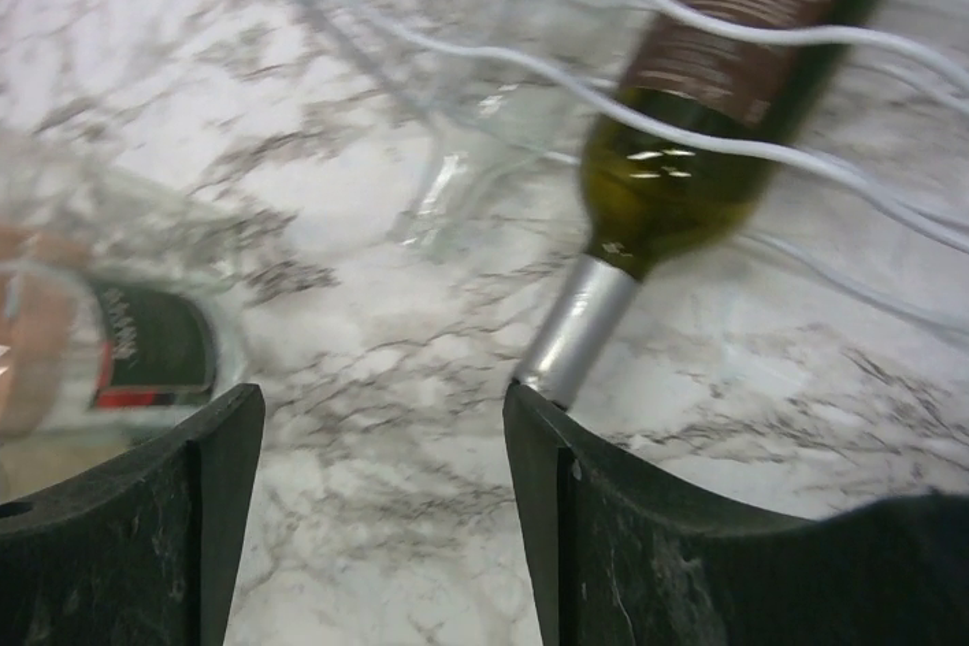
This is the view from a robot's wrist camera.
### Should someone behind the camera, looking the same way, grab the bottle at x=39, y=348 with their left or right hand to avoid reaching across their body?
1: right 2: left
2

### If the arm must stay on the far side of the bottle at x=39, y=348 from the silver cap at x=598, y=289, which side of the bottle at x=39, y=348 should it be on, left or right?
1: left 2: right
1

